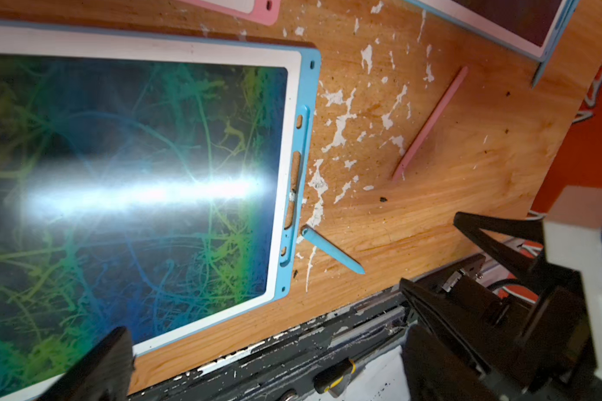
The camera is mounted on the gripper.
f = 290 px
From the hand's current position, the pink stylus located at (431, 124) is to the right.
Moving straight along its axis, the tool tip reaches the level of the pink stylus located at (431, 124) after 0.204 metres.
